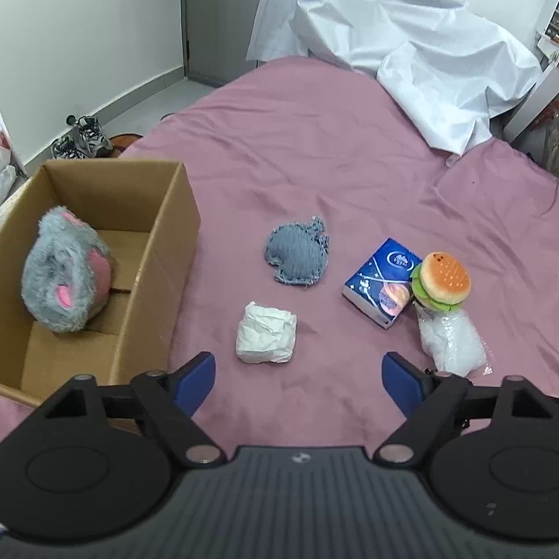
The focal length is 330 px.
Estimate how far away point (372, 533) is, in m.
0.039
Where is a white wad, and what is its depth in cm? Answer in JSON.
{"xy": [265, 334], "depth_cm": 24.3}
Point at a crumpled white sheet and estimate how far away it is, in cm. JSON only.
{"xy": [402, 58], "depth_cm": 53.4}
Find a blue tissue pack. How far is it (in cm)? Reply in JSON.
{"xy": [381, 288], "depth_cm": 27.6}
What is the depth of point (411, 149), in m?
0.430
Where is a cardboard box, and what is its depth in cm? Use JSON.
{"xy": [162, 267], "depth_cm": 21.5}
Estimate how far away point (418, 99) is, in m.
0.485
